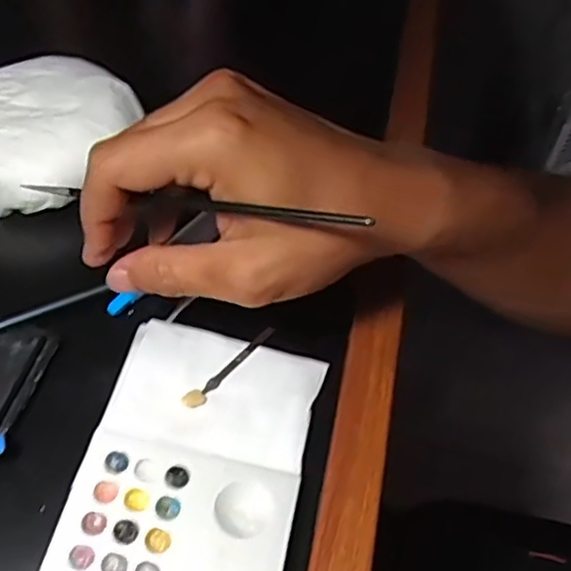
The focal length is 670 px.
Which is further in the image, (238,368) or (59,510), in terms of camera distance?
(238,368)

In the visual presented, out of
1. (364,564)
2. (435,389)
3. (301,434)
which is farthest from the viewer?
(435,389)

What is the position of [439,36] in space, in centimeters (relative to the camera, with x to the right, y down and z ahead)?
(25.4, -41.8, 118.5)

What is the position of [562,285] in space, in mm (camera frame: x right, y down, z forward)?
(131, 0, 343)

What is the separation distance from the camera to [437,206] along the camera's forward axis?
278mm

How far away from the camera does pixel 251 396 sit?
31.9 cm

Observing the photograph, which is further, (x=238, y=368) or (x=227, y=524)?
(x=238, y=368)

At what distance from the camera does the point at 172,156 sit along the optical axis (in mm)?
244

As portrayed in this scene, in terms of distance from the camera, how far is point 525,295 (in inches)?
13.40

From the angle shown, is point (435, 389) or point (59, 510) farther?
point (435, 389)

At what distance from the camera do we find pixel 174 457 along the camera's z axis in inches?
11.42

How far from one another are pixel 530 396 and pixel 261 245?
0.94 m

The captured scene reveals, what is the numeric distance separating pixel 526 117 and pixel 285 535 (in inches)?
49.64

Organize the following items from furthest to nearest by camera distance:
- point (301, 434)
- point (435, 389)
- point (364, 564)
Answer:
1. point (435, 389)
2. point (301, 434)
3. point (364, 564)

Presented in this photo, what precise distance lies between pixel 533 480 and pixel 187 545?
0.98 metres

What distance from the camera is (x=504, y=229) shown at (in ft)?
0.99

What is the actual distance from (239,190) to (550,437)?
1003 millimetres

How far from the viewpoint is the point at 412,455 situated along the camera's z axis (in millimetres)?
1121

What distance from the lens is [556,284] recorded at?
34.1 centimetres

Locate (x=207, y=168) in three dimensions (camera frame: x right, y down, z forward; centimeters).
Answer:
(-2.9, -4.2, 24.4)

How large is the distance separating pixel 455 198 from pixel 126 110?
21.6cm

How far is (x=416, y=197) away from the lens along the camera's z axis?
275mm

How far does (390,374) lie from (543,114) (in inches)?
45.88
